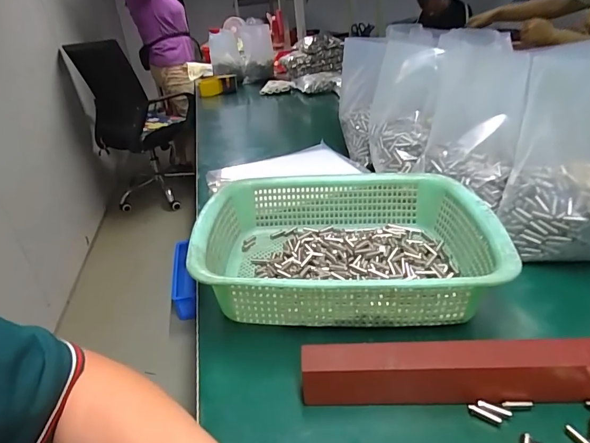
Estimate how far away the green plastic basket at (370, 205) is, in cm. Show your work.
Opposite edges: (186, 251), (518, 251)
Actual size ≈ 36.1 cm
Size in the image = 518 - 186 = 332 px
Focal length ≈ 410 px
Distance = focal length · actual size / size in the image = 410 · 36.1 / 332 = 44.6 cm
